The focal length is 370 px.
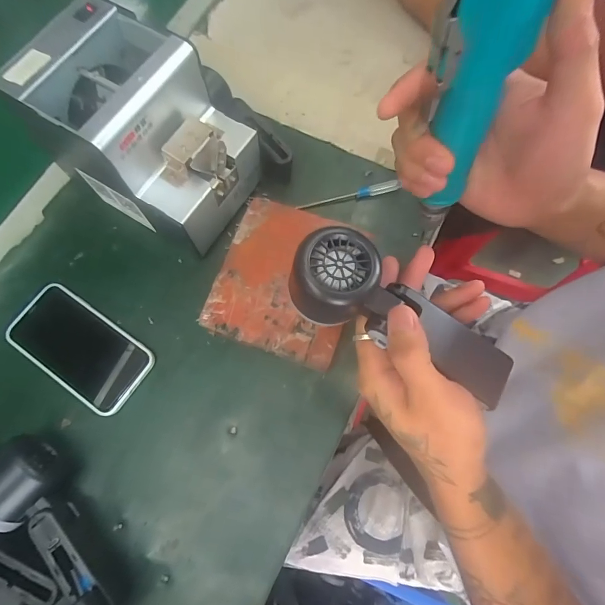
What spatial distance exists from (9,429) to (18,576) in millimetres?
130

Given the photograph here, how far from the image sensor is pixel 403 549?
460 mm

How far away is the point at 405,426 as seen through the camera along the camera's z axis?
0.768ft

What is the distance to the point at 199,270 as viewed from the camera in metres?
0.41

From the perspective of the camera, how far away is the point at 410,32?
0.50 metres

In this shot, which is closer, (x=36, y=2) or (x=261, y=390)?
(x=261, y=390)

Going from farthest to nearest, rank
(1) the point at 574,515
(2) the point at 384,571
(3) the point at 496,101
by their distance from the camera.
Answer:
(2) the point at 384,571
(1) the point at 574,515
(3) the point at 496,101

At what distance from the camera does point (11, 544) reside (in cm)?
29.3

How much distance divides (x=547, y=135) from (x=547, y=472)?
0.23 m

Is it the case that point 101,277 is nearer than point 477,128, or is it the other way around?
point 477,128

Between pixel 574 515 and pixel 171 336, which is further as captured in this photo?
pixel 171 336

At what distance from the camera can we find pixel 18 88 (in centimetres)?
29.5

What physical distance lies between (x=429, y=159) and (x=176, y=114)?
23.6 centimetres

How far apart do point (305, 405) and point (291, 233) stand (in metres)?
0.17

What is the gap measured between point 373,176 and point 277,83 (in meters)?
0.18

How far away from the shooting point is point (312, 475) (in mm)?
343

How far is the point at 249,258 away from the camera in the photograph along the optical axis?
0.36 meters

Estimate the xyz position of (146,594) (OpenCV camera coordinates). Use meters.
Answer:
(-0.133, 0.249, 0.316)

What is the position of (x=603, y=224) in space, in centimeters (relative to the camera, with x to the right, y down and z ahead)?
(21.8, -5.7, 27.5)

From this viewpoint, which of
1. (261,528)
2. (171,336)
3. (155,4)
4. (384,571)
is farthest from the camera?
(155,4)

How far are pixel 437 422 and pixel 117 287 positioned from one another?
1.126ft

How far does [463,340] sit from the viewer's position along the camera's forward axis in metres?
0.26

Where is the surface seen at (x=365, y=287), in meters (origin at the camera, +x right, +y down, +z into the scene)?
(0.039, -0.009, 0.234)
